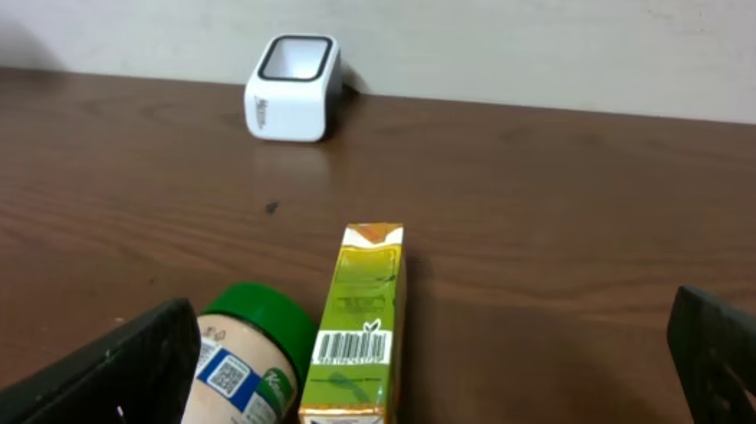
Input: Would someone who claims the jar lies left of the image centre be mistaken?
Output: no
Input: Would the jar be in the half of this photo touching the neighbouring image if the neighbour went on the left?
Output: yes
